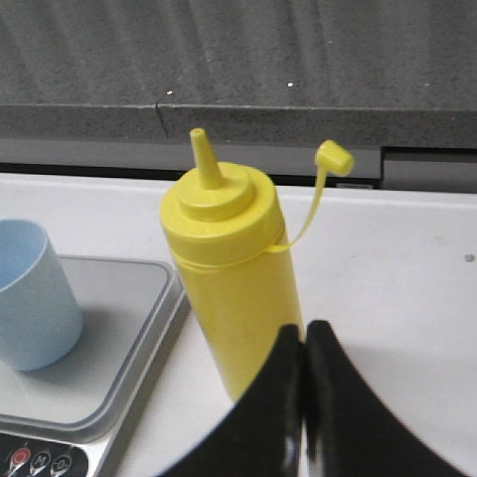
Calculate the gripper-frame translation, excluding approach, that aligns the gripper with the scale at (59, 416). Report lengths in centimetres.
=> To line the gripper up with the scale at (59, 416), it should move 15.8cm to the left and 15.0cm down.
Where is the bottle at (222, 216) left-right relative to the gripper fingers, and how far, in centimetres?
=> The horizontal offset in the image from the tool tip to the bottle at (222, 216) is 4.3cm to the left.
from the fingertips, is the cup at (36, 323) under 10cm away
Write 1 for yes and 0 for no.
=> 0
I need the approach-axis distance from the fingertips to the bottle at (222, 216). Report lengths in centimetres.
=> The axial distance from the jaws to the bottle at (222, 216) is 12.0cm.
